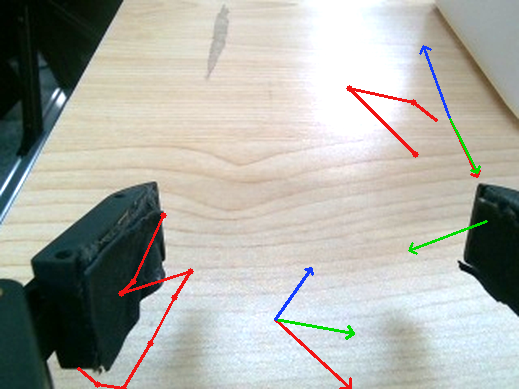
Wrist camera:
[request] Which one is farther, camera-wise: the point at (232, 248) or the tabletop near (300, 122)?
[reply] the tabletop near (300, 122)
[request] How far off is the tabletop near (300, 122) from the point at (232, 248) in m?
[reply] around 0.077m
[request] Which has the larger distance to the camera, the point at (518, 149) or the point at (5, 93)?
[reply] the point at (5, 93)
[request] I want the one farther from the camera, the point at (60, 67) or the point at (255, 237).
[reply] the point at (60, 67)
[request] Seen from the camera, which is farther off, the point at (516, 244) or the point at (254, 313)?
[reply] the point at (254, 313)
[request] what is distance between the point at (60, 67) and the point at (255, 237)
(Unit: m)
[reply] around 1.306m
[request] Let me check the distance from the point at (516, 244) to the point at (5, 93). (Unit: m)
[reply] around 1.329m
